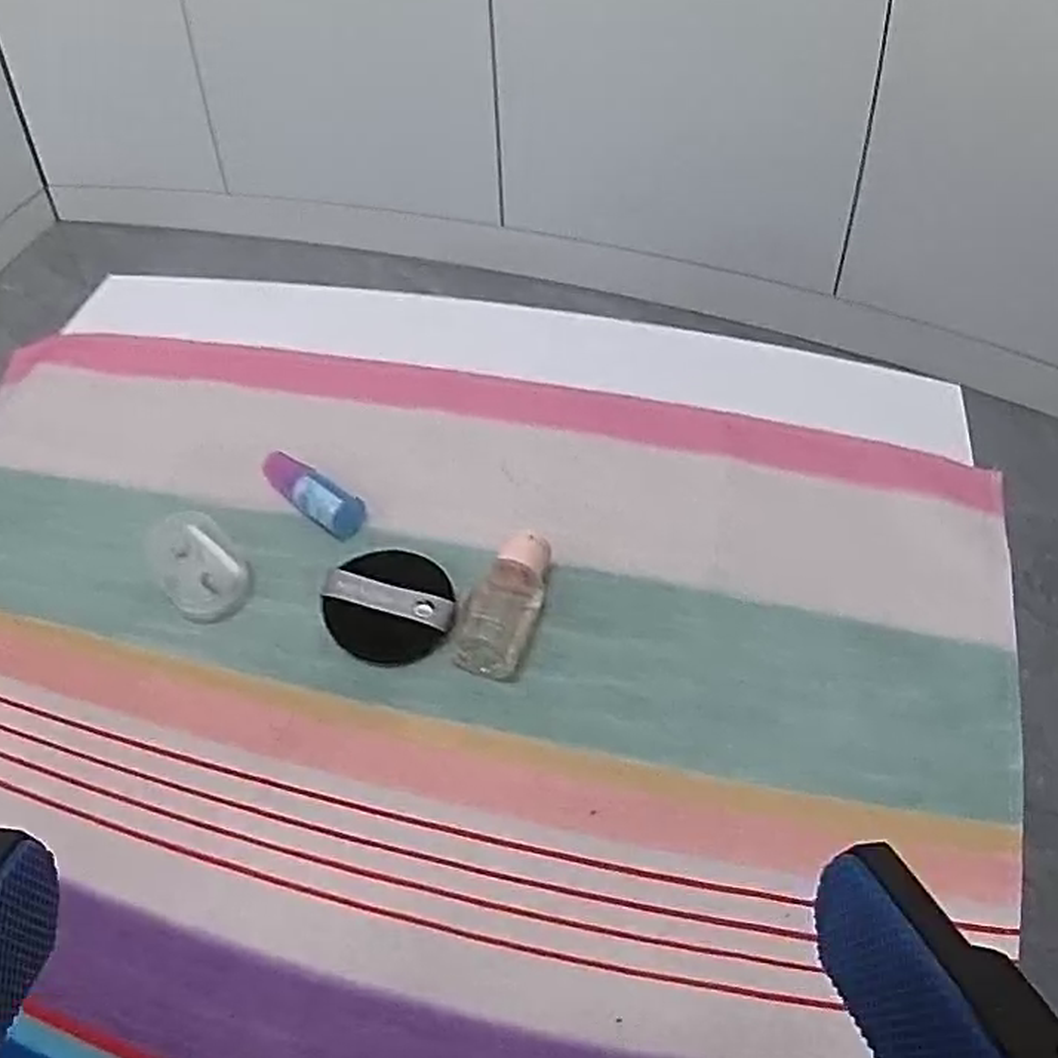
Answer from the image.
The black round compact appears at a camera distance of 0.371 m.
The true width of the black round compact is 0.057 m.
Along the camera's viewing axis, the striped cloth is 0.288 m out.
